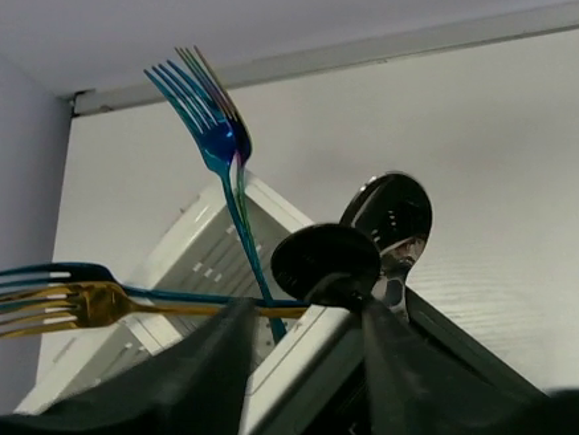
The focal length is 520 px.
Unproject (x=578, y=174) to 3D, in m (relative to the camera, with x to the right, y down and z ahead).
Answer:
(0.200, -0.030, 0.345)

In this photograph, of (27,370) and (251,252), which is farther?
(27,370)

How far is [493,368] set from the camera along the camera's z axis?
20.5 cm

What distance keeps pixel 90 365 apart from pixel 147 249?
0.174 m

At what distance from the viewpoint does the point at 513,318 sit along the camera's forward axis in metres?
0.326

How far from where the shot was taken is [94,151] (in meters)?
0.501

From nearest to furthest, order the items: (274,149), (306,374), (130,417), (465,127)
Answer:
(130,417) < (306,374) < (465,127) < (274,149)

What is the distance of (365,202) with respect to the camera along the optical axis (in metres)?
0.177

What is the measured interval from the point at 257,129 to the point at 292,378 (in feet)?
0.867

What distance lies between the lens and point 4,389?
443 mm

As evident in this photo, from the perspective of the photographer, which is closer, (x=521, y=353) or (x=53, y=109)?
(x=521, y=353)

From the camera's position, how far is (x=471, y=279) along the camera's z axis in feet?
1.130

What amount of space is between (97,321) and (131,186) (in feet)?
0.786

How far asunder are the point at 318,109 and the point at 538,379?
0.264m

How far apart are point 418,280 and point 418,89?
0.509ft

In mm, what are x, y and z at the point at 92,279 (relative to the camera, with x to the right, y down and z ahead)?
(-93, 30, 251)

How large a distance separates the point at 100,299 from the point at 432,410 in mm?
213

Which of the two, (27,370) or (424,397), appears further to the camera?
(27,370)

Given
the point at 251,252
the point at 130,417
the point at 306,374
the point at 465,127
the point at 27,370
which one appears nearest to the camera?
the point at 130,417

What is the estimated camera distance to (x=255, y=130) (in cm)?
44.9

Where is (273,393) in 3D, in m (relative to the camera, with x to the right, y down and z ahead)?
(-0.007, 0.079, 0.230)

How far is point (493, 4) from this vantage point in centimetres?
40.9

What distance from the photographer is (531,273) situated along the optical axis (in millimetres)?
332
